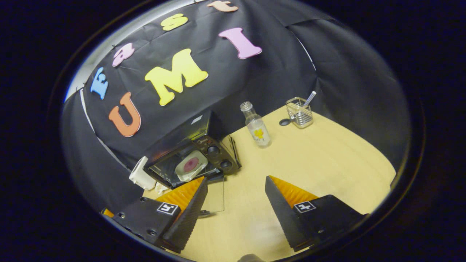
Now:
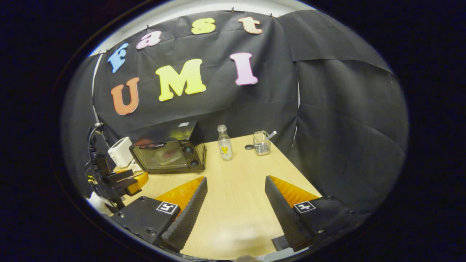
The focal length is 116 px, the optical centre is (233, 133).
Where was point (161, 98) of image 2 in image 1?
[162, 102]
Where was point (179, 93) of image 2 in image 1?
[179, 89]
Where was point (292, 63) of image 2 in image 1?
[285, 28]
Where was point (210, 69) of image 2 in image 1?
[203, 54]
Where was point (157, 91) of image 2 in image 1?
[155, 97]
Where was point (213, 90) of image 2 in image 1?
[217, 73]
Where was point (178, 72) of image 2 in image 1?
[169, 69]
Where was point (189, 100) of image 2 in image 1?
[194, 93]
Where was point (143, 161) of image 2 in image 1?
[166, 178]
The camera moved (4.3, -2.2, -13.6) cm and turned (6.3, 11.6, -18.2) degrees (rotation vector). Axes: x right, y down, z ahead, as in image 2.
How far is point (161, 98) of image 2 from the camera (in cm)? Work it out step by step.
Same point in image 1: (162, 102)
Lens distortion: too large to triangulate
Depth ≈ 68.6 cm
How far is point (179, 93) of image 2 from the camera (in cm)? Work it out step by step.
Same point in image 1: (179, 89)
Lens distortion: too large to triangulate
Depth ≈ 71.4 cm
